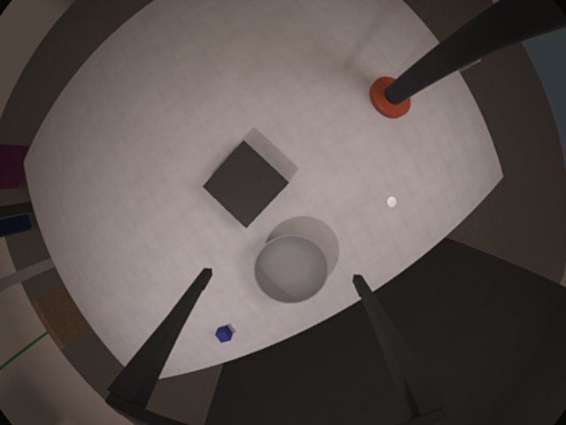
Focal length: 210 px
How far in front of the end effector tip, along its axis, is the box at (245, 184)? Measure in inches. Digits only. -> 8.5
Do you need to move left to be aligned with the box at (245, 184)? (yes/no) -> Yes.
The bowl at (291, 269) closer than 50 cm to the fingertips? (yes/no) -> Yes.
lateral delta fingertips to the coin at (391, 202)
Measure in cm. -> 20.9 right
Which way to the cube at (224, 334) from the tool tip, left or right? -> left
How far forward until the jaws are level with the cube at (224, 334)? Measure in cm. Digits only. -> 17.2
